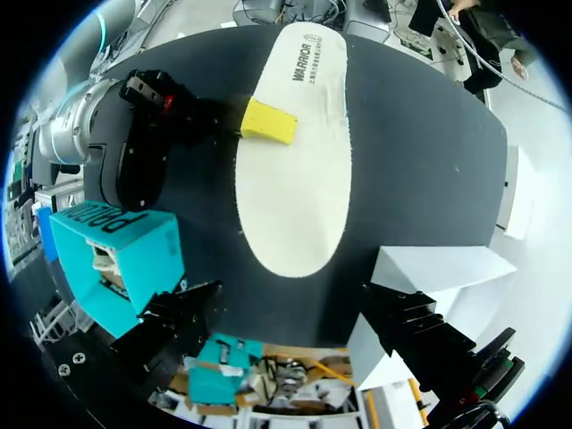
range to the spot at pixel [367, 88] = 23 cm
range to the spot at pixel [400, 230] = 30 cm
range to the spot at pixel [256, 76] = 23 cm
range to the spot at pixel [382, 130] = 25 cm
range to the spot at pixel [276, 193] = 13 cm
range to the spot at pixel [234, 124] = 10 cm
